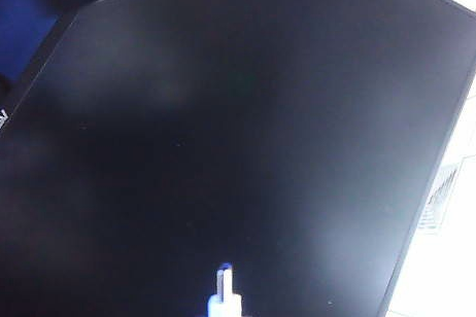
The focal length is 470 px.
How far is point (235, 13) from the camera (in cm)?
42.4
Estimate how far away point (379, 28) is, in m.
0.432
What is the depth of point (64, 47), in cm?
40.5
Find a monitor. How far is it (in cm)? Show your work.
Location: (219, 126)
Edges: (14, 114), (400, 258)
Apparent size = √((400 - 14)² + (258 - 114)²) = 412 px
Actual size ≈ 34.4 cm
Depth = focal length × actual size / apparent size = 470 × 34.4 / 412 = 39.2 cm
